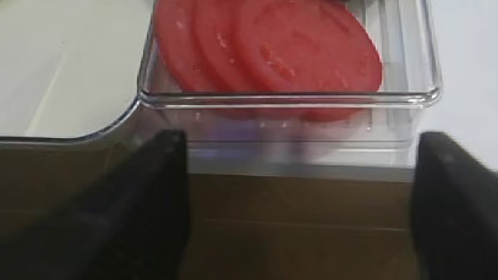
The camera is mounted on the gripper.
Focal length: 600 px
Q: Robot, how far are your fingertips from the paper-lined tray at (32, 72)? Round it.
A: 25cm
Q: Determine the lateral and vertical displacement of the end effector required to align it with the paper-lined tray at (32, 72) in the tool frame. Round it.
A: left by 15cm; down by 6cm
